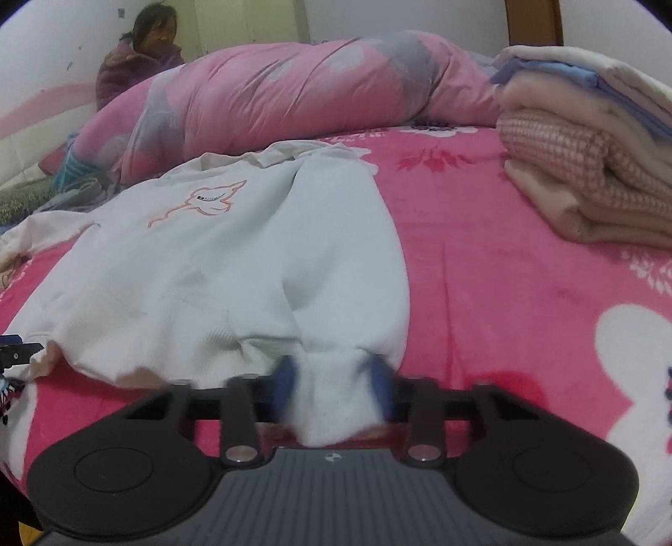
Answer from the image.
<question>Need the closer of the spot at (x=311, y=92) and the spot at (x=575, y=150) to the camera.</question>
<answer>The spot at (x=575, y=150).</answer>
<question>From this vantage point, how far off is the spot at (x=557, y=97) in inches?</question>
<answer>8.3in.</answer>
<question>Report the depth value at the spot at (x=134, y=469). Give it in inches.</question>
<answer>1.7in.</answer>
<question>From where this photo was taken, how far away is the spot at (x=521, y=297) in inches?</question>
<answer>7.6in.</answer>
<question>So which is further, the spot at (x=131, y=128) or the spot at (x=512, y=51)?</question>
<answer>The spot at (x=131, y=128).</answer>
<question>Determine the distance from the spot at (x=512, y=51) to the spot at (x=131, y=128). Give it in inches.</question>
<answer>31.5in.</answer>
